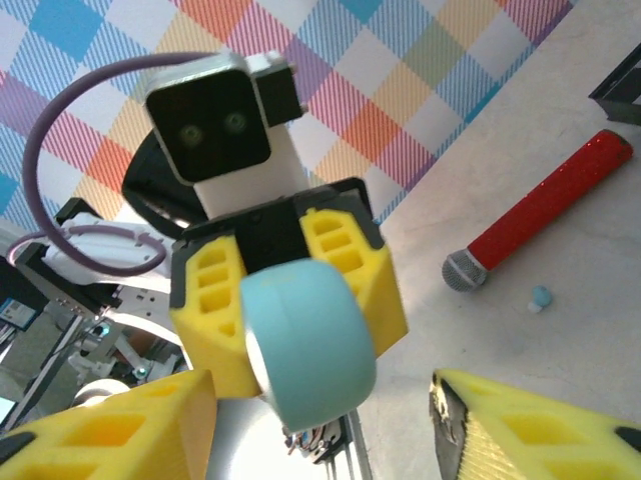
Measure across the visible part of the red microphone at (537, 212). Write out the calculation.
Real size ≈ 3.8 cm
Edges: (525, 197), (547, 224)
Size in pixels = √((547 - 525)² + (224 - 197)²) = 35 px
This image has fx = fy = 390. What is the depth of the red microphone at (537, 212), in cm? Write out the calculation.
Distance = focal length · real size / size in pixels = 390 · 3.8 / 35 = 42.3 cm
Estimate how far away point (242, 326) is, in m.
0.113
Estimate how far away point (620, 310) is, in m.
0.332
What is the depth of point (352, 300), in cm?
10.2
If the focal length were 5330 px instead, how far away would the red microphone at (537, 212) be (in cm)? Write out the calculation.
Distance = focal length · real size / size in pixels = 5330 · 3.8 / 35 = 578.7 cm
